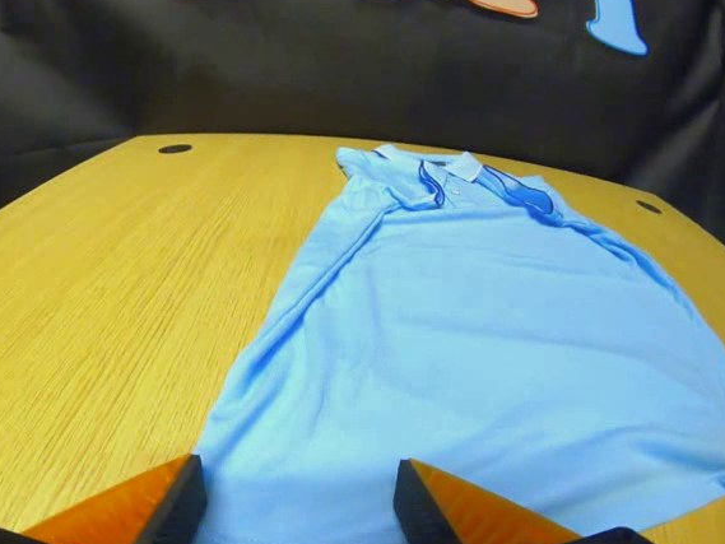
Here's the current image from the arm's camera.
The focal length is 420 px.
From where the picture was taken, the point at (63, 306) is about 0.207 m away.
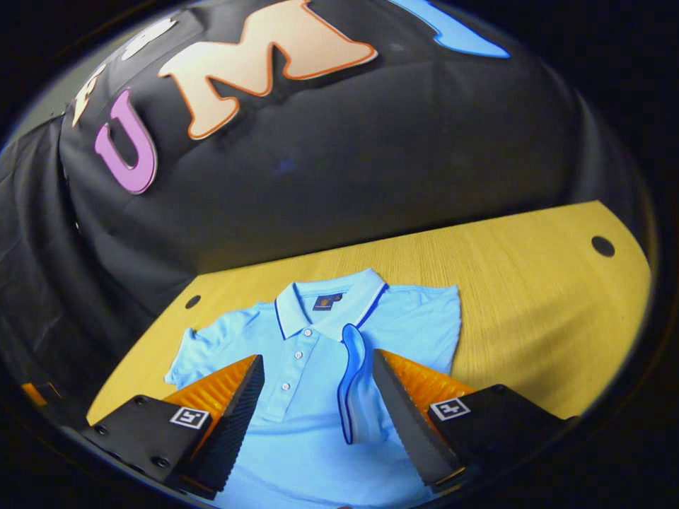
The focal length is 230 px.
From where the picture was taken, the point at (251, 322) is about 0.335 m away.
